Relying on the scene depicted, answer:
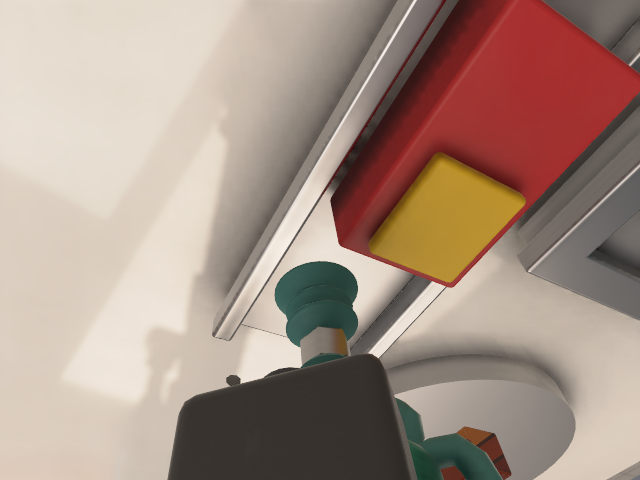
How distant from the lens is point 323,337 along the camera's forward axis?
0.11m

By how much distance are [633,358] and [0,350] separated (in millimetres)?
374

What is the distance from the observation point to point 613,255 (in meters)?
0.21

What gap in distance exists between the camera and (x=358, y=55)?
0.521 ft

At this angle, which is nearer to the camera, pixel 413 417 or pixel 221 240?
pixel 413 417

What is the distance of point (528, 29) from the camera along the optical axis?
116mm

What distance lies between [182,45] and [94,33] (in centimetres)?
2.8

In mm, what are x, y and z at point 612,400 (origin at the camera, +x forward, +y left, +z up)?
(323, -209, -115)

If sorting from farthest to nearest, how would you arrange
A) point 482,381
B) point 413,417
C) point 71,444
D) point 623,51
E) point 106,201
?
point 71,444, point 482,381, point 106,201, point 623,51, point 413,417

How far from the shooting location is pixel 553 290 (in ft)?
0.80

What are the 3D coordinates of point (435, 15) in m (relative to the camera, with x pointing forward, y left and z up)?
(0.131, -0.033, 0.065)

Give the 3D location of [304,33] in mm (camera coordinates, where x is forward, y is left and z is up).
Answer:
(153, 5, 70)

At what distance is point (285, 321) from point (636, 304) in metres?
0.17

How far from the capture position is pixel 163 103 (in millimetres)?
163

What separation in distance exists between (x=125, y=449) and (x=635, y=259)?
32.3 centimetres

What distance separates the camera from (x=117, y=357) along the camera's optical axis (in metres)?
0.25

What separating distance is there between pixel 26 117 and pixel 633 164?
22.2 centimetres

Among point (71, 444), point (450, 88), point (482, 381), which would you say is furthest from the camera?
point (71, 444)

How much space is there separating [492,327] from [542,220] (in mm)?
82

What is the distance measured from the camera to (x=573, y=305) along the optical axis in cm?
25.4

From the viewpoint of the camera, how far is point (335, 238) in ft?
0.63

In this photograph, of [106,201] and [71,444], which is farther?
[71,444]
